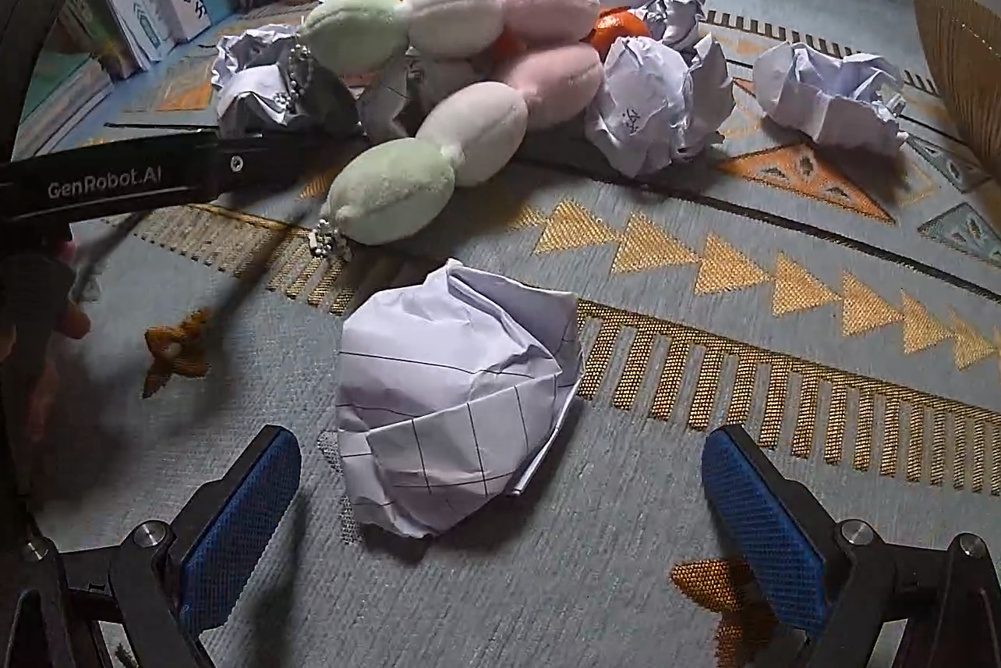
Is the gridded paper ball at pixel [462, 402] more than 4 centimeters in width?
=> Yes.
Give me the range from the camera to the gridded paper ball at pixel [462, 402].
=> 0.094 meters, roughly.
